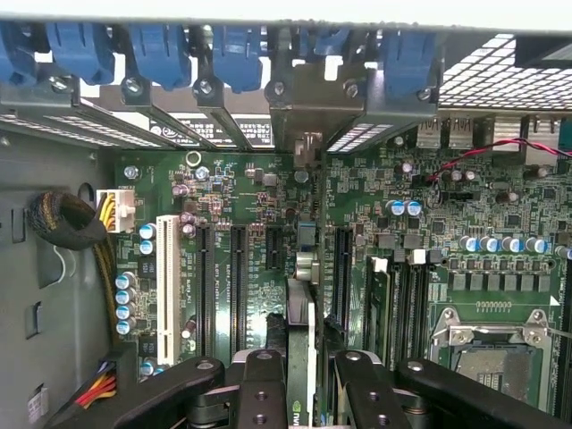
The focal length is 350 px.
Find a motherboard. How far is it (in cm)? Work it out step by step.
Position in the image: (441, 267)
Edges: (118, 287), (565, 267)
Size in pixels = sqrt((565 - 118)^2 + (287 - 267)^2) = 447 px
Real size: about 27.1 cm
Distance = focal length * real size / size in pixels = 350 * 27.1 / 447 = 21.2 cm
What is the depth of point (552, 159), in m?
0.180
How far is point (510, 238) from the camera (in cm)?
20.7
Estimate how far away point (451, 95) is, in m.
0.149
